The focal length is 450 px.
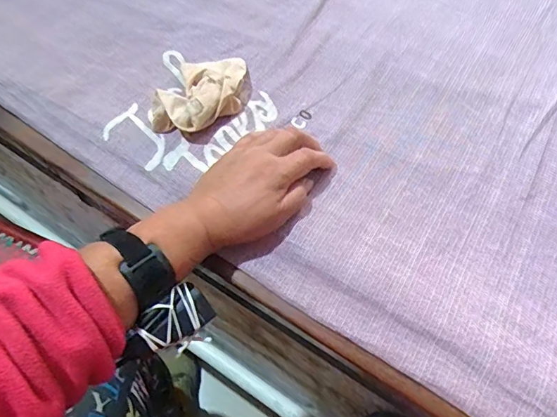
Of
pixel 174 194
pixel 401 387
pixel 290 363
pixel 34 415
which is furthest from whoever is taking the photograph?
pixel 290 363

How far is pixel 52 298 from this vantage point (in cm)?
29.5

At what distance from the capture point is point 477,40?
23.26 inches

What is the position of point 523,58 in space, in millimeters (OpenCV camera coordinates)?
(312, -191, 577)

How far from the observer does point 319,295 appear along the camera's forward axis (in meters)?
0.40

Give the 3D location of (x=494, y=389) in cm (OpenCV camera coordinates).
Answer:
(16.8, 14.2, 35.8)

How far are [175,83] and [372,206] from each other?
26.7 cm

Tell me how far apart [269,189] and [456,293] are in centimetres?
18.4

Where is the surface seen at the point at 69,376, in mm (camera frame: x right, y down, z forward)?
(-137, 111, 297)

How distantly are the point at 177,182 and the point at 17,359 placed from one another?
217 mm

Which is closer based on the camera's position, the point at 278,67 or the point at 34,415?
the point at 34,415

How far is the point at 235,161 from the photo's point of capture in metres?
0.42

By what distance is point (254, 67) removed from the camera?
1.773 feet

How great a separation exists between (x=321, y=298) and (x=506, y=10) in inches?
20.14

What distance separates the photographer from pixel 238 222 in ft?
1.26

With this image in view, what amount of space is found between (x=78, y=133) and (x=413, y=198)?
355 mm

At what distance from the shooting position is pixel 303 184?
0.42m

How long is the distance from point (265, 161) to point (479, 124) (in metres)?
0.26

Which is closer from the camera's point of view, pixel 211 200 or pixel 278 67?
pixel 211 200

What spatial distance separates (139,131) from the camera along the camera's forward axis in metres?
0.47

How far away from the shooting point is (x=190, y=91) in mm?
491

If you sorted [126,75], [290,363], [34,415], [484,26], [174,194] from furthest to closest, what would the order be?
[290,363] → [484,26] → [126,75] → [174,194] → [34,415]
